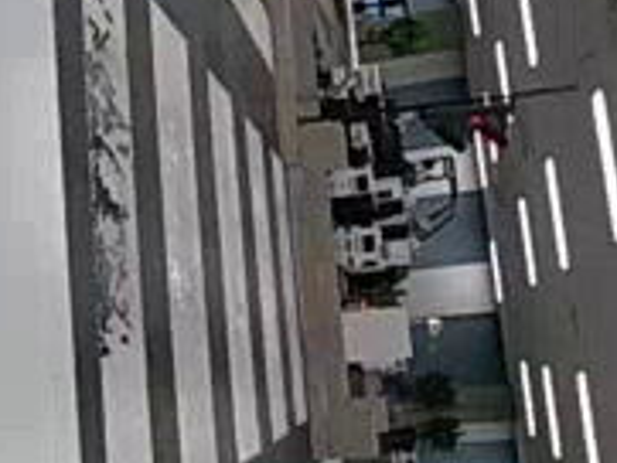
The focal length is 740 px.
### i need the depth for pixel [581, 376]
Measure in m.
About 8.327 meters

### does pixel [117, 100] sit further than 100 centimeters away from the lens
Yes

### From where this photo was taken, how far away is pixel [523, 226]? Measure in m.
About 10.678 meters

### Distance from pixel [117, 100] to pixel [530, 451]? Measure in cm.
About 1130.0 centimeters

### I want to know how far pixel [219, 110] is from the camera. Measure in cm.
About 440.9 centimeters

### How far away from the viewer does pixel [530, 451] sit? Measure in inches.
About 488.7 inches

